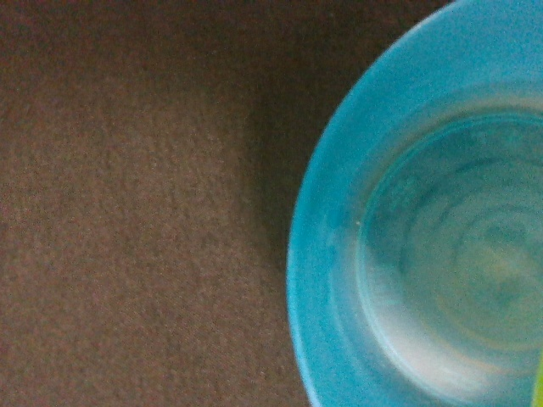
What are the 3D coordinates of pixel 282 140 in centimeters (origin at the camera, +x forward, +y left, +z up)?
(14.6, -0.3, 1.8)

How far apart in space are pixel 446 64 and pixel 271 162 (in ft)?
0.17

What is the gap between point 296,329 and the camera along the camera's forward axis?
0.318 ft

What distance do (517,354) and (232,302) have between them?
0.08m

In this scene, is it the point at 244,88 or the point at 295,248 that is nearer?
the point at 295,248

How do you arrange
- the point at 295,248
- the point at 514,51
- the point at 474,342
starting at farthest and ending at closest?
the point at 474,342 → the point at 514,51 → the point at 295,248

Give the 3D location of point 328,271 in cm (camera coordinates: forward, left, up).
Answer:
(13.5, -1.5, -1.8)

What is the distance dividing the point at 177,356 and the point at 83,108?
0.07 metres

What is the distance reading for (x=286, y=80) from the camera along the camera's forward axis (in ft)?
0.48

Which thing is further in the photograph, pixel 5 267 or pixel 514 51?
pixel 5 267

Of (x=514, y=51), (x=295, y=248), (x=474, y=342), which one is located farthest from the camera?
(x=474, y=342)

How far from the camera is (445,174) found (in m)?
0.14

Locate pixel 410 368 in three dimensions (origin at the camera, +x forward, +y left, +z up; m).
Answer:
(0.142, -0.038, -0.045)

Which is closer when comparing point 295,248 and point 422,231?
point 295,248

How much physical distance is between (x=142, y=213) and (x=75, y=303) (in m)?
0.03

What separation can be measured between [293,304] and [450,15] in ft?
0.21

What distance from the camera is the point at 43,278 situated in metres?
0.15

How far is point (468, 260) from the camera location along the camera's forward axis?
143 mm

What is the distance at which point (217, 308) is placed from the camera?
0.15 meters

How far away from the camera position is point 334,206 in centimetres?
13.5

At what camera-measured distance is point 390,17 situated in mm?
146

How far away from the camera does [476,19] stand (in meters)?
0.11
